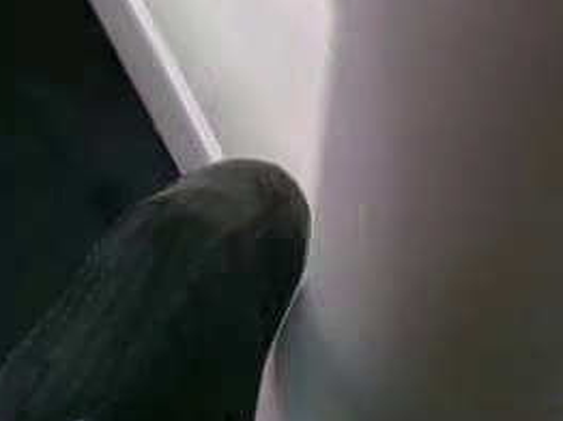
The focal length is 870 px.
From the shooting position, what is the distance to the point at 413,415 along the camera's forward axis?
0.249ft

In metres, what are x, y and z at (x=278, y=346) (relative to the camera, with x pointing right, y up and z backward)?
(0.000, -0.013, -0.090)

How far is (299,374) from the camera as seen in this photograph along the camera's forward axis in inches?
3.50

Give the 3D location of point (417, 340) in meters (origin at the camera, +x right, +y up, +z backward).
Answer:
(0.011, -0.011, -0.072)

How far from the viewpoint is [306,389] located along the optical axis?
88 millimetres

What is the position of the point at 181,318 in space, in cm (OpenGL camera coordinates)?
(-0.7, -0.8, -6.8)

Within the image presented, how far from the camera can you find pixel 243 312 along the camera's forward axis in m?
0.07

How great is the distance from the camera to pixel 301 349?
0.09 metres

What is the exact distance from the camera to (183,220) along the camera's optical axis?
7.5 centimetres

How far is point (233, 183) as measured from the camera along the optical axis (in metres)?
0.08

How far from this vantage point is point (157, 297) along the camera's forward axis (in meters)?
0.07

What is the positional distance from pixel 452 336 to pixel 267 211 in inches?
0.72

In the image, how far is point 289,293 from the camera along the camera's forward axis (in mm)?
76
